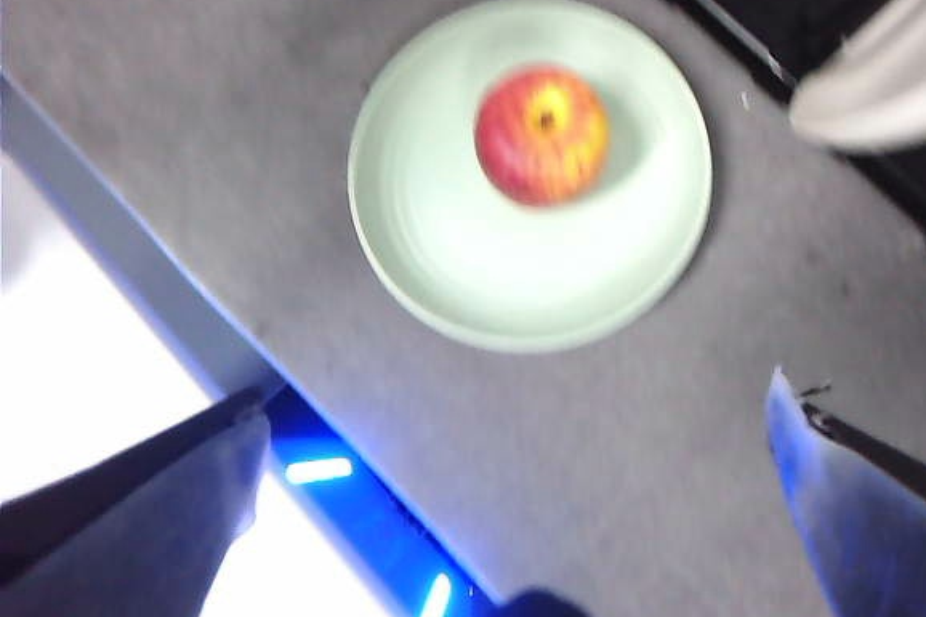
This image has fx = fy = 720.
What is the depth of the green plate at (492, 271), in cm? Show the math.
Real size ≈ 19.9 cm
Edge pixels: (348, 173), (710, 173)
Size in the image = 710 - 348 = 362 px
Distance = focal length * real size / size in the image = 720 * 19.9 / 362 = 39.6 cm
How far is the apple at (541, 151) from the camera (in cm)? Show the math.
Real size ≈ 6.8 cm
Edge pixels: (541, 66), (541, 204)
Size in the image = 204 - 66 = 138 px
Distance = focal length * real size / size in the image = 720 * 6.8 / 138 = 35.5 cm
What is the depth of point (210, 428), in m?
0.087
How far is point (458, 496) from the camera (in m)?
0.401
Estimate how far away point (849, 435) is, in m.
0.088
